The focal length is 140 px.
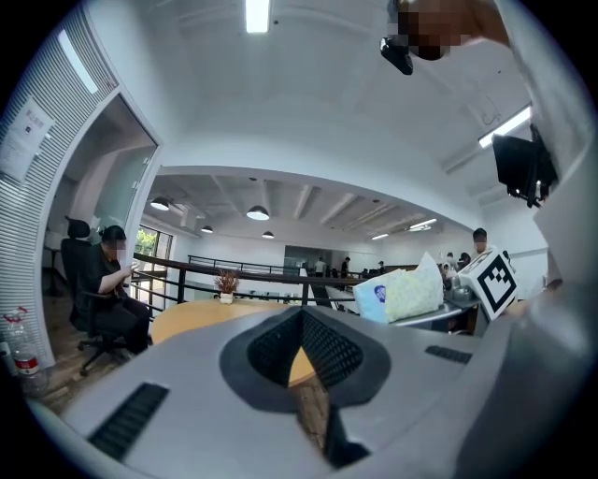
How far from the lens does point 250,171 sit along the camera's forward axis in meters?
1.389

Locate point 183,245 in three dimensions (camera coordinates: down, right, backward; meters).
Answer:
(0.312, -4.670, -4.782)

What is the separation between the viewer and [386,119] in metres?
1.775

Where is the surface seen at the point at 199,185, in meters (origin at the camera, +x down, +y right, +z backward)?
(-1.569, -2.983, -3.582)

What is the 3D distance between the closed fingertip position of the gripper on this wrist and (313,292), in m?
4.565

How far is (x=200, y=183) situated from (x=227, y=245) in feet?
8.502

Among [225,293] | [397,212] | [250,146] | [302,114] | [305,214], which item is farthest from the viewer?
[305,214]

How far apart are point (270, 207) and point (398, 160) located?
4.358 meters

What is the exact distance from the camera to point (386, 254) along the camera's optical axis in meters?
5.264

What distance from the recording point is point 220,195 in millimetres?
4193

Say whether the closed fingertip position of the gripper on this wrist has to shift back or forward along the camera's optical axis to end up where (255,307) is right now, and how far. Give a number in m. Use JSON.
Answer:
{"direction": "forward", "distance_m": 0.779}

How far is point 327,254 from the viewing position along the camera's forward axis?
19.212ft

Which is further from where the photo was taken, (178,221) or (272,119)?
(178,221)

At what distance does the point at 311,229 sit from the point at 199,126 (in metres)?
4.998

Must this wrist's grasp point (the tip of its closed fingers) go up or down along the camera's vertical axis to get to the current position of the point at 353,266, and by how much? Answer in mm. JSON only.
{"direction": "down", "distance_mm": 1133}

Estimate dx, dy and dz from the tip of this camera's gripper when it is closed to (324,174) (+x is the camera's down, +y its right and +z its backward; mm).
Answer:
(-744, 272, -1335)

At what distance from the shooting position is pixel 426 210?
5.615 ft

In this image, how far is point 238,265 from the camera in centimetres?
523.3

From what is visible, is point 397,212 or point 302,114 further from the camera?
point 397,212

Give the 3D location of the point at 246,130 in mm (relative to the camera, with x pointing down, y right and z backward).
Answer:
(-1311, -642, -1417)

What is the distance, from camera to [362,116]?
5.727 ft

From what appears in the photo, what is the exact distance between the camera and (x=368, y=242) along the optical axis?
19.812ft

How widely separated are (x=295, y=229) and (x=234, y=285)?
16.056 ft

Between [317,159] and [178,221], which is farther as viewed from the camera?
[178,221]

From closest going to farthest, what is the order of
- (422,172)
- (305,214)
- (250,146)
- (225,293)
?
(225,293) → (250,146) → (422,172) → (305,214)

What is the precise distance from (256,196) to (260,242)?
186.3cm

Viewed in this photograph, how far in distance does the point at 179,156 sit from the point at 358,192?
2206mm
